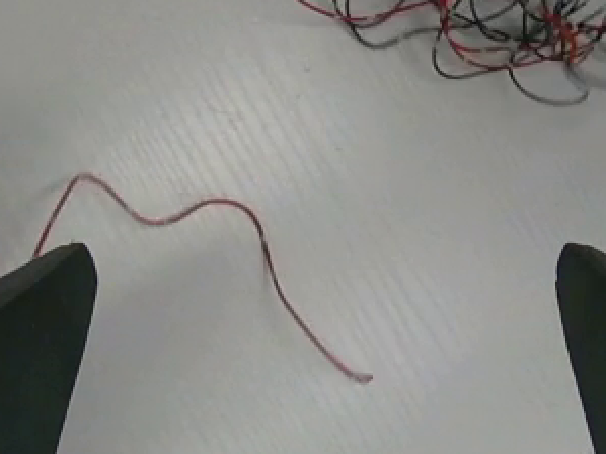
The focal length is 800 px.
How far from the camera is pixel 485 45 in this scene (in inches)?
13.11

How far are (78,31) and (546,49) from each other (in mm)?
199

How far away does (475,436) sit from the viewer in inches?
13.26

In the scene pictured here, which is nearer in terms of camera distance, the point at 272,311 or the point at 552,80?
the point at 272,311

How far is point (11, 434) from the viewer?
0.375 ft

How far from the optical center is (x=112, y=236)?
0.29 meters

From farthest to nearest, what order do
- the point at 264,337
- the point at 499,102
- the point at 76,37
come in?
the point at 499,102 → the point at 264,337 → the point at 76,37

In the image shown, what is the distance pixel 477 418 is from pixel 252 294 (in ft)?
0.37

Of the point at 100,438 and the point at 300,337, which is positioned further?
the point at 300,337

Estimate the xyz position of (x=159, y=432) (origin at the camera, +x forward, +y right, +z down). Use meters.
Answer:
(0.294, -0.054, 0.076)

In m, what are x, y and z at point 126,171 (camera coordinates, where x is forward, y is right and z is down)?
(0.287, -0.066, -0.020)

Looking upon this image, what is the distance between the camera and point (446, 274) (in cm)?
33.0

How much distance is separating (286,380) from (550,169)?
0.485 ft

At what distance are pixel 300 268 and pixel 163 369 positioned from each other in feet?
0.21

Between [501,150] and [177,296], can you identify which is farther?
[501,150]

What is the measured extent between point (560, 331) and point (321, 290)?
115 millimetres

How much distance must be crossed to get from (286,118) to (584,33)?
14.9cm

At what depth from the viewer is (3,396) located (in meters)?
0.11

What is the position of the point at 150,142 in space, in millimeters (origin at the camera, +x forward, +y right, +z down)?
(290, -58, -31)

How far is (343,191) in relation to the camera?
0.31 metres

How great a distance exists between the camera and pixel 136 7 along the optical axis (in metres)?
0.29

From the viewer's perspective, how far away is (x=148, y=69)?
0.29 m

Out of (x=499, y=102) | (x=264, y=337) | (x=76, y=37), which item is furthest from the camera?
(x=499, y=102)
